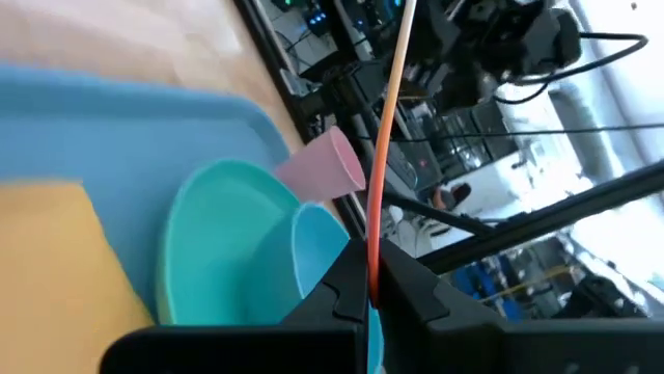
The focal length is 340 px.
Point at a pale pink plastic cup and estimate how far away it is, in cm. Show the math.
Pixel: (322, 172)
Edges: (305, 147), (337, 197)
Size in the image = √((337 - 305)² + (197 - 147)²) = 59 px
Actual size ≈ 6.9 cm
Depth = focal length × actual size / size in the image = 340 × 6.9 / 59 = 39.8 cm
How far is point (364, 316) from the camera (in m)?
0.063
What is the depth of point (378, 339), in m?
0.304
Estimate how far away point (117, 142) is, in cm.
24.1
